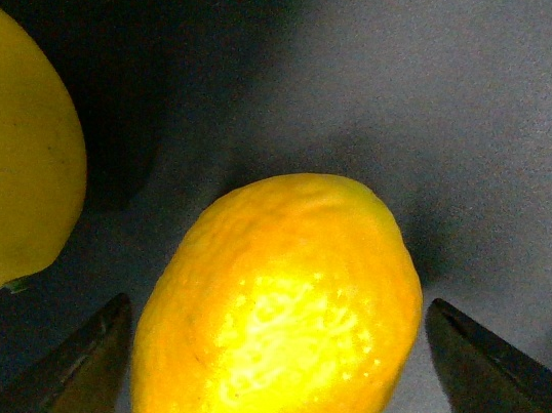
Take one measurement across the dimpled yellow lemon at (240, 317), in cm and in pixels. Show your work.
True size ≈ 5.7 cm
Edges: (141, 317), (421, 317)
Size in the image = 421 - 141 = 280 px
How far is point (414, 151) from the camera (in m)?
0.104
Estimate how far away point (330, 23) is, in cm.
10.2
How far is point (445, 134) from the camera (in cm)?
10.2
